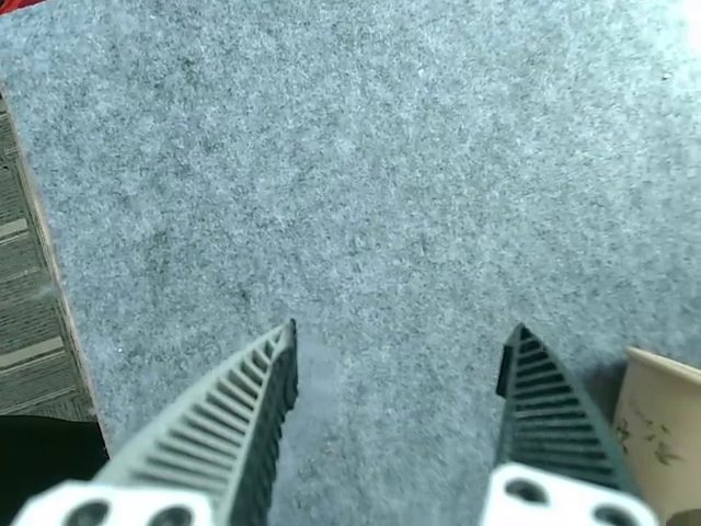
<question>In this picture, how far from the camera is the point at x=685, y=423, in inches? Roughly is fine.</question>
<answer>6 in</answer>
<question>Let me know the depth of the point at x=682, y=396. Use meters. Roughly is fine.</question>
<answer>0.14 m</answer>
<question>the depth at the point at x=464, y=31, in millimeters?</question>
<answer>198 mm</answer>
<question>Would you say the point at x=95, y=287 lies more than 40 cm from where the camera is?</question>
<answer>Nope</answer>
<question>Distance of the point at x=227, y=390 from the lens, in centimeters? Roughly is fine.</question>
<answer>10 cm</answer>
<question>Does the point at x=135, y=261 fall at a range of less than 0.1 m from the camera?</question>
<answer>Nope</answer>
